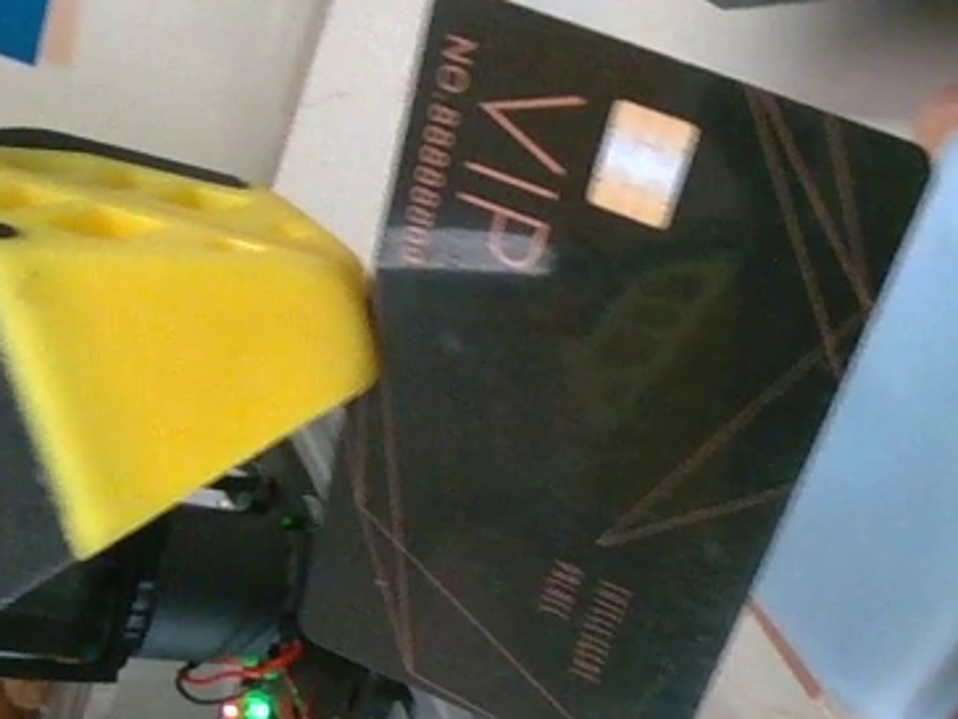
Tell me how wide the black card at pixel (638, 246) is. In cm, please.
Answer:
about 5.1cm
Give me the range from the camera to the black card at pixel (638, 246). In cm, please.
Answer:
about 10.9cm
